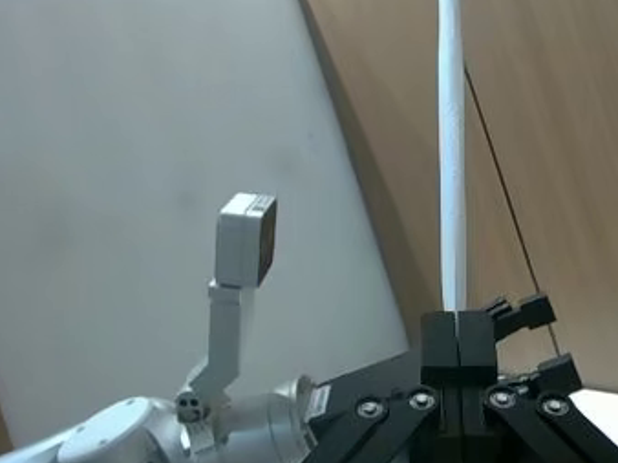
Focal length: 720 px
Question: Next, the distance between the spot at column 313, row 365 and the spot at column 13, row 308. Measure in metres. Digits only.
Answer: 0.401

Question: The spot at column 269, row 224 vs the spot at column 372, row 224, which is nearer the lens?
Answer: spot at column 269, row 224

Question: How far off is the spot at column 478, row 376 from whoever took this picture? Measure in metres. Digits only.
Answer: 0.158

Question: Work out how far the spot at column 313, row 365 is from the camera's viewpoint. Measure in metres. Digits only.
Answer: 1.073

